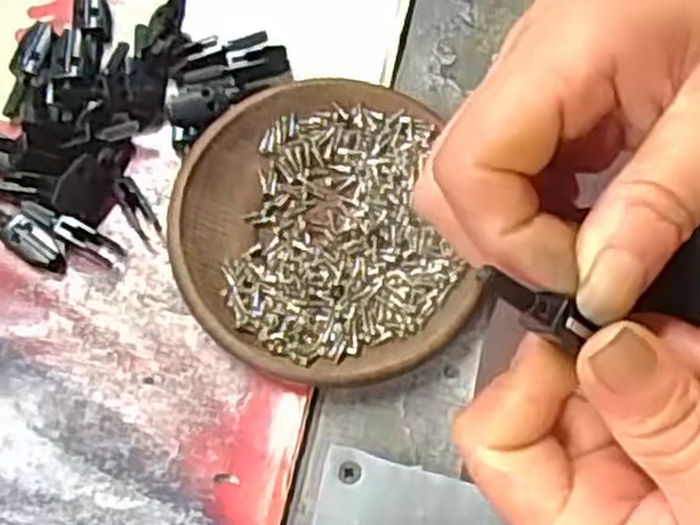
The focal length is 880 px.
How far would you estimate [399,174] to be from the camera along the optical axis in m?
0.33

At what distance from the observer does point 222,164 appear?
33.0 centimetres

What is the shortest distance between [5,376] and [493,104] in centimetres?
21.3

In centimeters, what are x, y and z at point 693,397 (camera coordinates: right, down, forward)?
(7.7, 3.0, 19.8)

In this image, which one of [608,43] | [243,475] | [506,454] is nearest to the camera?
[608,43]

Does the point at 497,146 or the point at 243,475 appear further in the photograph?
the point at 243,475

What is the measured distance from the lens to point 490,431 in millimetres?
212

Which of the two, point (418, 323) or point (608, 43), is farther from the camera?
point (418, 323)

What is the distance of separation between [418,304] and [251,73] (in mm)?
116

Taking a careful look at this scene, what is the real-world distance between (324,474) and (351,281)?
69 millimetres

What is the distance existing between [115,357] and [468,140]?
0.18 meters

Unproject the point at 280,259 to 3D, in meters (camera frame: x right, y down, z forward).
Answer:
(-0.026, -0.001, 0.323)

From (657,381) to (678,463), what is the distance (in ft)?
0.06

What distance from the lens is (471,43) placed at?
36.3 cm

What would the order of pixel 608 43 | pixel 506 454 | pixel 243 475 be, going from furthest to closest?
1. pixel 243 475
2. pixel 506 454
3. pixel 608 43

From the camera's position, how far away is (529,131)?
193 mm

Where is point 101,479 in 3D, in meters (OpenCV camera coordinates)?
(-0.087, 0.076, 0.308)

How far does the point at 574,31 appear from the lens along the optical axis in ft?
0.63

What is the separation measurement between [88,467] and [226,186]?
11.2 cm

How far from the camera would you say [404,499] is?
0.978 ft

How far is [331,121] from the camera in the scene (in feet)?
1.11

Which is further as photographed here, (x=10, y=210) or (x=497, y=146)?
(x=10, y=210)

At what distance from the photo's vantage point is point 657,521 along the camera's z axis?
0.20 metres
